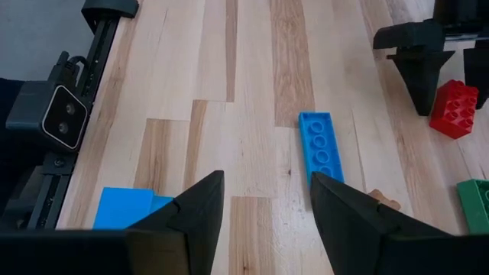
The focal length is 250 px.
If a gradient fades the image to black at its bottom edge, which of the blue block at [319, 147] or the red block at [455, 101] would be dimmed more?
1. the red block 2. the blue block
2.
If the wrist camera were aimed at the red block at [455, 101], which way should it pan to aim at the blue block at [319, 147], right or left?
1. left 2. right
1.
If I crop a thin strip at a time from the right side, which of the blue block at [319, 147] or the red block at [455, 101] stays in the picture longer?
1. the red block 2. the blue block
2.
